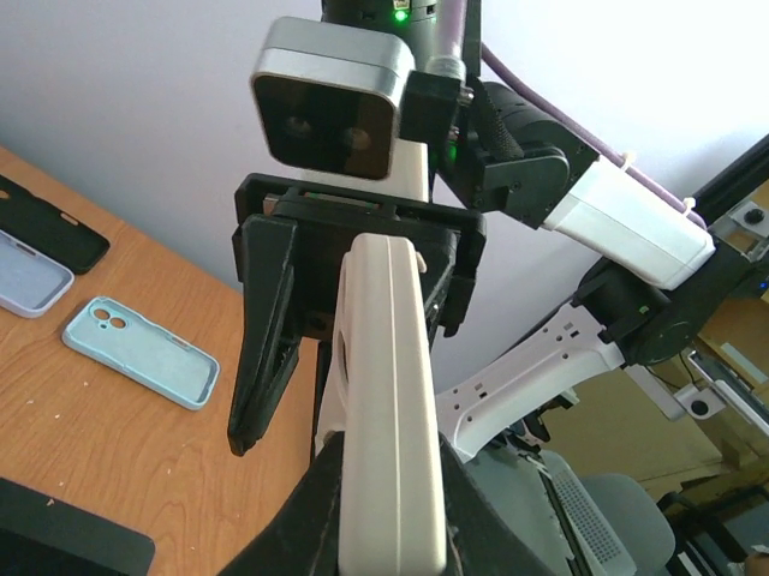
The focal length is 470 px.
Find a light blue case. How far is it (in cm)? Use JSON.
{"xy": [108, 333], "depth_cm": 46.9}
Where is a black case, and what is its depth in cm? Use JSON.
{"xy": [30, 219], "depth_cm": 50.0}
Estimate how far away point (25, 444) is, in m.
0.351
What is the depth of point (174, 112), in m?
0.620
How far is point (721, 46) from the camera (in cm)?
59.3
